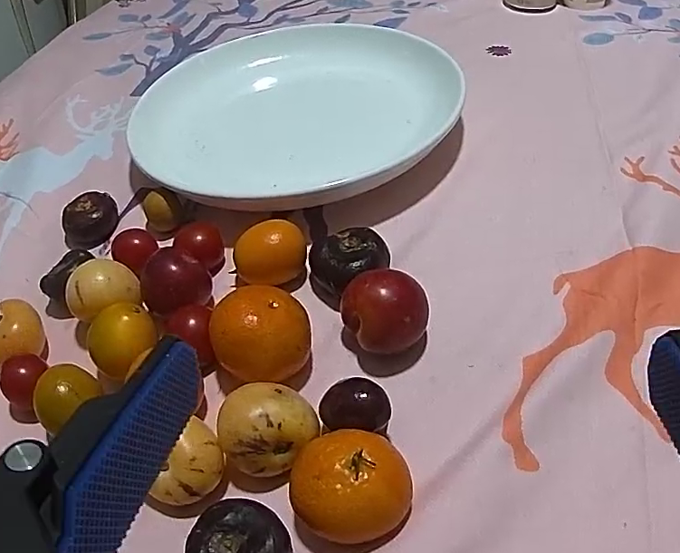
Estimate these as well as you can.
1. Which of these two is further from the camera: the spot at 93,76, the spot at 470,517?
The spot at 93,76
2. Which of these two is further from the camera: the spot at 310,106, the spot at 229,446?
The spot at 310,106
3. Which of these two is further from the camera: the spot at 328,162, the spot at 487,300?
The spot at 328,162
